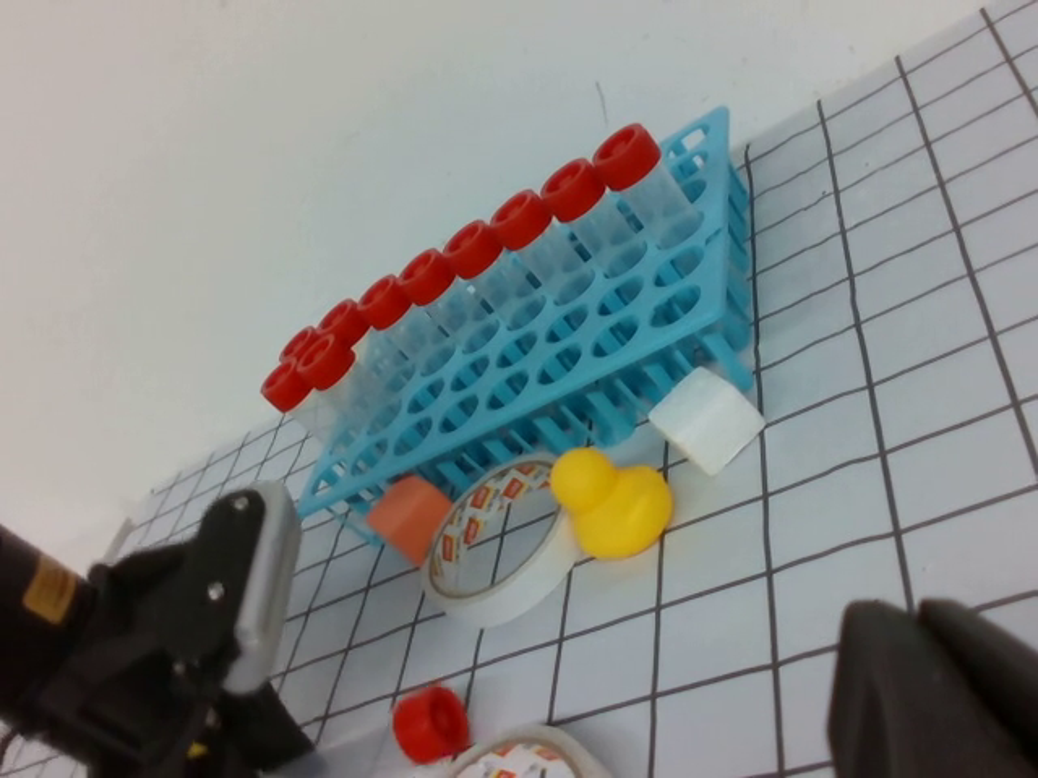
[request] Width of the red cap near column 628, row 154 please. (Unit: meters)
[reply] 0.028 meters.
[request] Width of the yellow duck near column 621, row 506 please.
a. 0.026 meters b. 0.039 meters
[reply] b
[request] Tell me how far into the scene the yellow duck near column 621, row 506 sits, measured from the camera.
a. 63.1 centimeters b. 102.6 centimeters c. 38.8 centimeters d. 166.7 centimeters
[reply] c
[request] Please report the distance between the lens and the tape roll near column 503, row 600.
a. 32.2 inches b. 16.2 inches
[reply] b
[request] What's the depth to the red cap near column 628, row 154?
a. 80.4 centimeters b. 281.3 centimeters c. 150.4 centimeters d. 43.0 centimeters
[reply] d
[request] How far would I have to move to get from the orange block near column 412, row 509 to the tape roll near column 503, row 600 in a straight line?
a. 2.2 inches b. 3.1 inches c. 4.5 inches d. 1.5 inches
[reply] b
